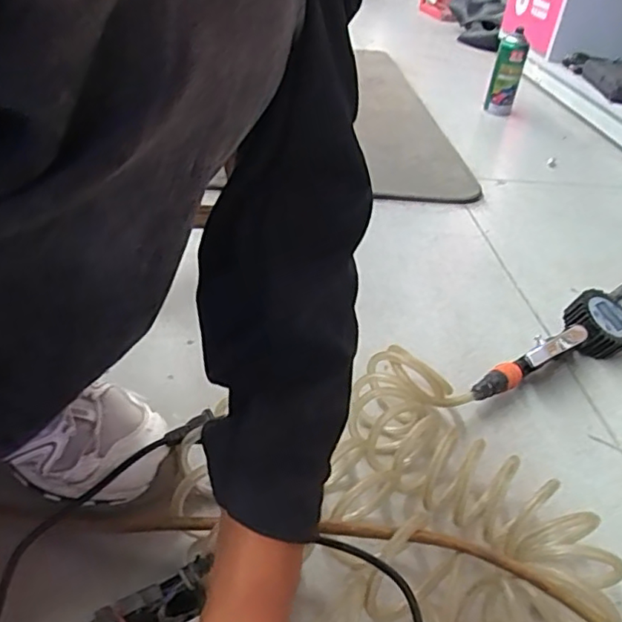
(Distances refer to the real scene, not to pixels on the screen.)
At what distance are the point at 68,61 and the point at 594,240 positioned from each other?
0.986 metres

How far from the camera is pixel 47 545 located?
42.1 centimetres

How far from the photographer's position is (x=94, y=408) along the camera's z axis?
0.463 meters

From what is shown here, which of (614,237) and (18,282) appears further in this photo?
(614,237)

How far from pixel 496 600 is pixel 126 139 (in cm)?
38.5

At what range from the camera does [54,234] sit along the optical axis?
0.223m

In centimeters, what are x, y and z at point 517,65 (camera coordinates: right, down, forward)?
(48.5, -57.5, 138.6)

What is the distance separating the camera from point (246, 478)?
0.305 m

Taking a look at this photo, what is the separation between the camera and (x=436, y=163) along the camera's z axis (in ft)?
3.627

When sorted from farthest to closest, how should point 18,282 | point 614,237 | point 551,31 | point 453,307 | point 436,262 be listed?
point 551,31
point 614,237
point 436,262
point 453,307
point 18,282

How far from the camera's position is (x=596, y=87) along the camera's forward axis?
140.8 cm

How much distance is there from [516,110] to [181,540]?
4.681ft

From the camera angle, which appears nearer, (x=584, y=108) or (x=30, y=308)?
(x=30, y=308)

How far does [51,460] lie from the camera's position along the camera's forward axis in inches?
17.16

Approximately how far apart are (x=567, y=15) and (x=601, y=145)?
47.8cm

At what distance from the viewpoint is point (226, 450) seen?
31.6cm

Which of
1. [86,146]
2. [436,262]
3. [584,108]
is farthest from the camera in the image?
[584,108]

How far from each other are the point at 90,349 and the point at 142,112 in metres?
0.170

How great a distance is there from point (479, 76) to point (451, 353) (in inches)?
68.67

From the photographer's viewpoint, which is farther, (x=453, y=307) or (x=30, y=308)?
(x=453, y=307)

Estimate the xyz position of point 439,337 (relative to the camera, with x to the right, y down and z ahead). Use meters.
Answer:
(0.149, 0.030, 0.684)

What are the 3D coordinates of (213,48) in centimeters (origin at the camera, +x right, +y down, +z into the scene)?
(-2.7, -7.3, 16.5)

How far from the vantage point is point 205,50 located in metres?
0.164
